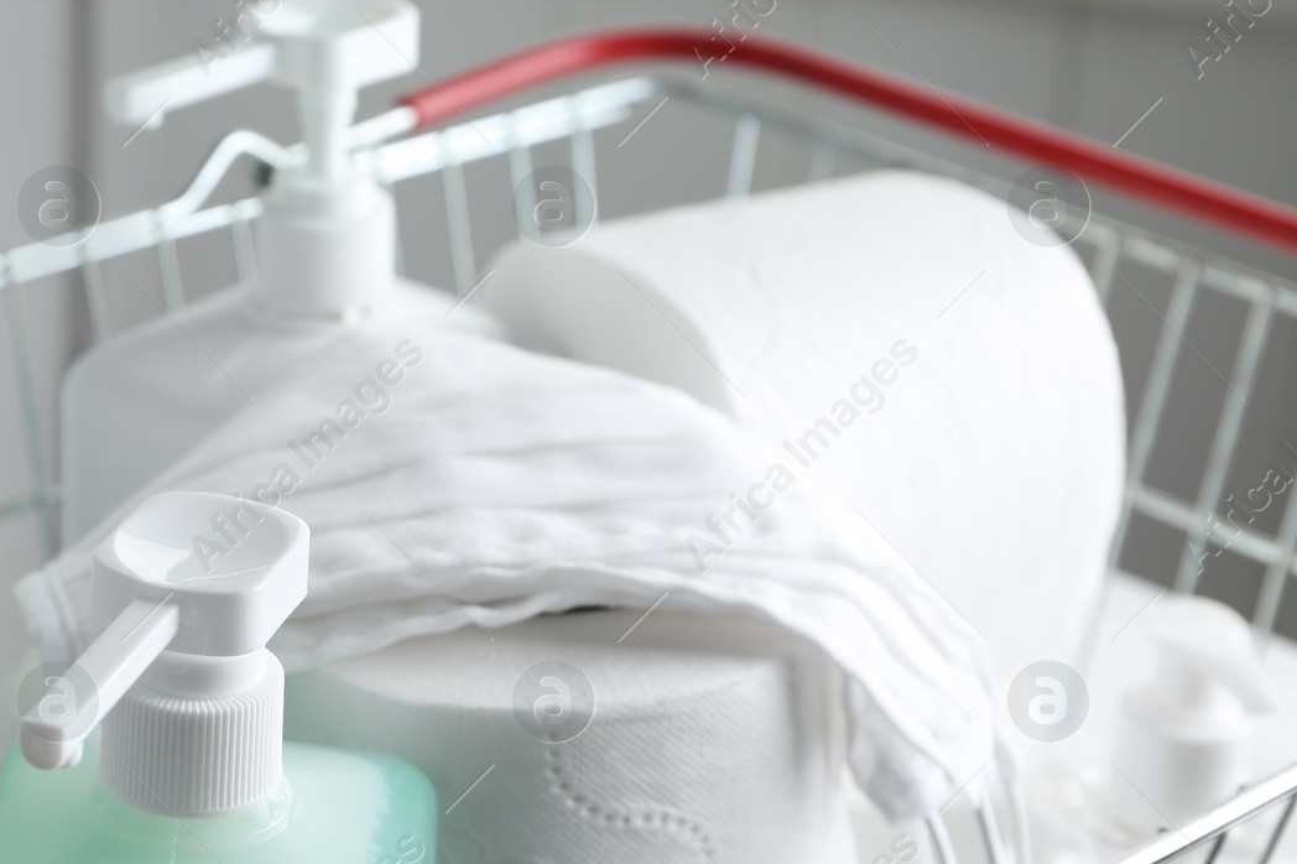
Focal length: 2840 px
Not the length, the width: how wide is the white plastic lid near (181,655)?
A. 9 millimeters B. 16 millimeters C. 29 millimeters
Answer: C.
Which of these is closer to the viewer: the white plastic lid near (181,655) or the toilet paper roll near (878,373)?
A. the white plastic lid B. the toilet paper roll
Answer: A.
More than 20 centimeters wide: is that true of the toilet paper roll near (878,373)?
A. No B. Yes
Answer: A.
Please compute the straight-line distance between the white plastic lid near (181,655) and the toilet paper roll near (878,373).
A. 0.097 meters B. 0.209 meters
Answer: B.
